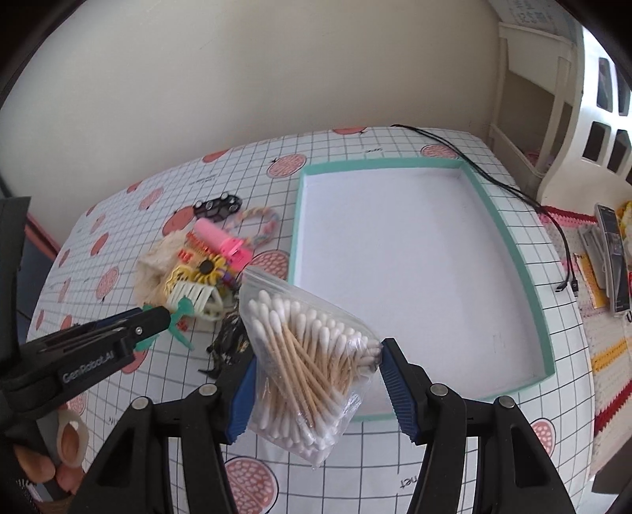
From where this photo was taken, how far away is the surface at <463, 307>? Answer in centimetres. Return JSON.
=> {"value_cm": 19.8}
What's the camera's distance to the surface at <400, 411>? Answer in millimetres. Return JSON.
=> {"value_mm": 80}
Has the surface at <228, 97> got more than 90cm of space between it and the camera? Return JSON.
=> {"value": false}
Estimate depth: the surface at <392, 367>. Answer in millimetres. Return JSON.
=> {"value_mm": 96}
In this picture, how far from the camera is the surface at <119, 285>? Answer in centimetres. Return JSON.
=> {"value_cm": 29.9}
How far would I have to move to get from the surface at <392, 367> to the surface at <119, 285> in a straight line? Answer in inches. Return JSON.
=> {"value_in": 16.4}
